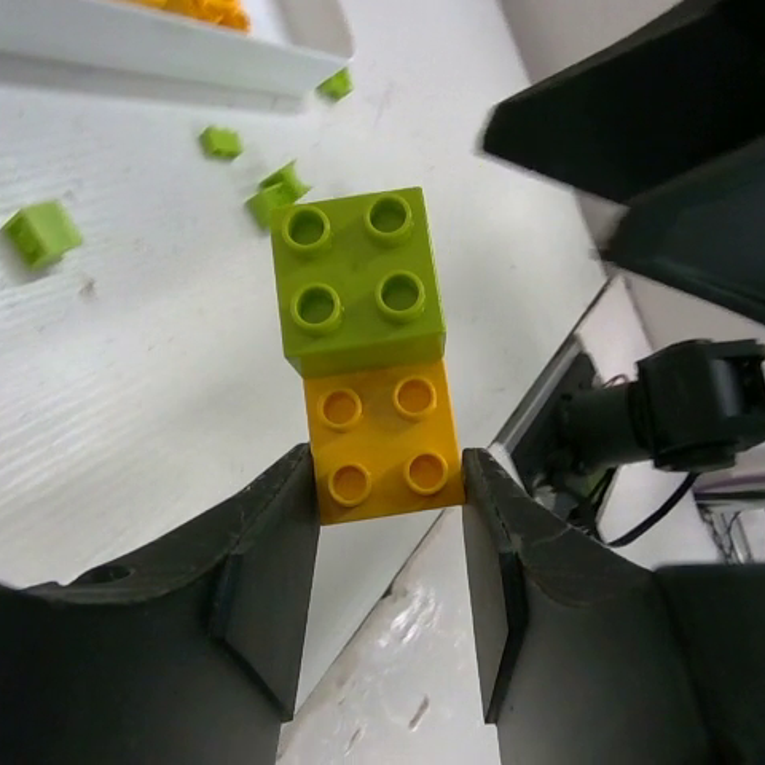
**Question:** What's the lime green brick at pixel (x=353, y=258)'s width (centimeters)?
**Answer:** 3.1 cm

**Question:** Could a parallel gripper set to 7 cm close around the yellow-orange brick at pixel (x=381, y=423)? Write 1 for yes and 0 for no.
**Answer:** 1

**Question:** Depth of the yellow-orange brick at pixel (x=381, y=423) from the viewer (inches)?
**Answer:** 5.3 in

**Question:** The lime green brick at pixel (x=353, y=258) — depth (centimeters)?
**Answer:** 12.1 cm

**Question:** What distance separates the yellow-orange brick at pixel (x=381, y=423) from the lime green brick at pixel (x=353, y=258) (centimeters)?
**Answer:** 3.5 cm

